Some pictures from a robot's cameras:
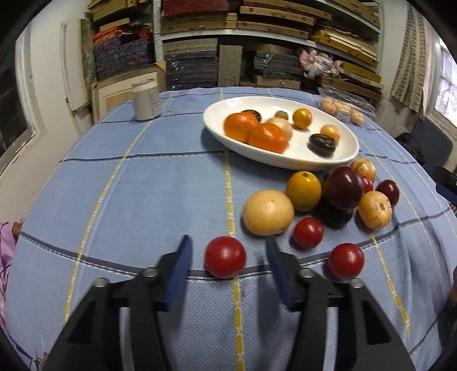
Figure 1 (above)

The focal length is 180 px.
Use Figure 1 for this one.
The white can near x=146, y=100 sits 0.300 m from the camera.
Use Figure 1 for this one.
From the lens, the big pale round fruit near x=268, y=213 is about 0.135 m away.
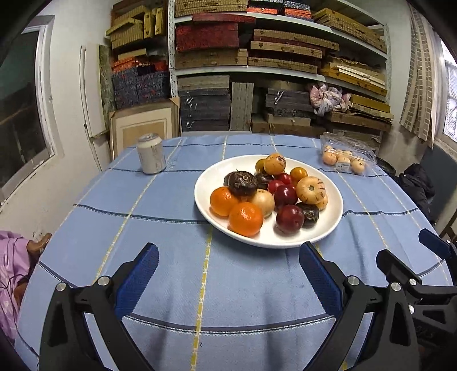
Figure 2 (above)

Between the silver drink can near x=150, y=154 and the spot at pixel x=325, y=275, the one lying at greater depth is the silver drink can near x=150, y=154.
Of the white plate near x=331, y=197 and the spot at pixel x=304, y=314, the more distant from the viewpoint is the white plate near x=331, y=197.
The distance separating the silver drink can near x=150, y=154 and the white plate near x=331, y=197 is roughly 0.389 m.
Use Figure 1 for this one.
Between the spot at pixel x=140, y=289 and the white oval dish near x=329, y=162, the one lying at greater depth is the white oval dish near x=329, y=162.
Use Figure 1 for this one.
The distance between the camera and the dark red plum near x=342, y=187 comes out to 0.125 m.
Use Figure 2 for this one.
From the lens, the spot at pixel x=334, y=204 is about 0.262 m away.
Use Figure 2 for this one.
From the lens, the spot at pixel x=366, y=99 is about 0.961 m away.
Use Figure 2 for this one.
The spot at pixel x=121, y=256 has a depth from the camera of 0.213 m.
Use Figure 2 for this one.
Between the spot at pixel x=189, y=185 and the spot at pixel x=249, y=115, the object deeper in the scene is the spot at pixel x=249, y=115.
